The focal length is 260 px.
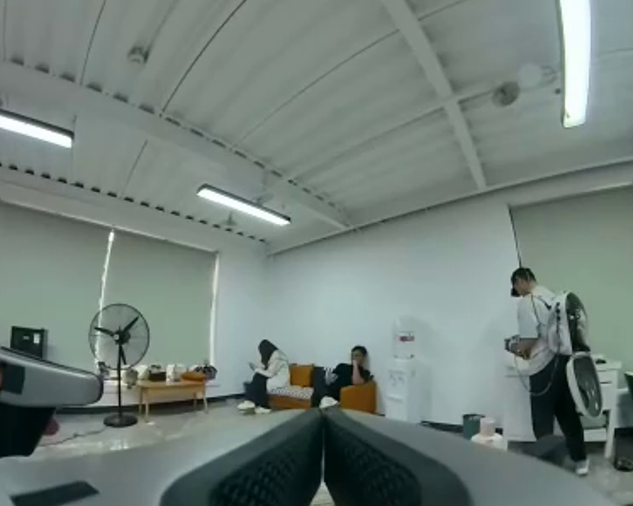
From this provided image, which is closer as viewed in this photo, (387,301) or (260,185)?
(260,185)

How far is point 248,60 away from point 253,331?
12.758ft

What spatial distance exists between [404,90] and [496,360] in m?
2.591

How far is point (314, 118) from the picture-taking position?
6.636ft

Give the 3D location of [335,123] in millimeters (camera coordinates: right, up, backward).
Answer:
(148, 1092, -2066)

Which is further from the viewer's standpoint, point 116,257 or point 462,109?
point 116,257

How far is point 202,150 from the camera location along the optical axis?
7.113ft

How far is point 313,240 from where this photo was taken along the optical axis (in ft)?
13.357

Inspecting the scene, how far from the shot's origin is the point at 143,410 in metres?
2.681

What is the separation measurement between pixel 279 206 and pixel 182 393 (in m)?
3.018

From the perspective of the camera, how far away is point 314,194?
125.51 inches

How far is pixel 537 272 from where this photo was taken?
2094mm

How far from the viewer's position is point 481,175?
2.283 metres

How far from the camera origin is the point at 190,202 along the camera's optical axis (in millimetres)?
3338

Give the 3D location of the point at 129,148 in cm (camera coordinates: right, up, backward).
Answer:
(-184.3, 107.9, -220.3)

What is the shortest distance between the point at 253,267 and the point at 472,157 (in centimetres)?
376.4

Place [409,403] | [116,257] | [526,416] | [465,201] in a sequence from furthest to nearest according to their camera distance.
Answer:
1. [116,257]
2. [465,201]
3. [409,403]
4. [526,416]

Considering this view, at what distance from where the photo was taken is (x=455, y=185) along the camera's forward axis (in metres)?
2.672

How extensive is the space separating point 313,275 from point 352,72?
9.755 ft

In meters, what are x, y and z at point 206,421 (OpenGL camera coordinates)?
(-1.351, -1.974, -2.534)

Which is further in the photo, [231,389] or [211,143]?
[231,389]

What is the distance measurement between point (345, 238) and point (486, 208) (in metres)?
1.964

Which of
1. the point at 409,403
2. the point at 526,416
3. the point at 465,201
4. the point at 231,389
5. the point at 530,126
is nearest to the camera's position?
the point at 526,416
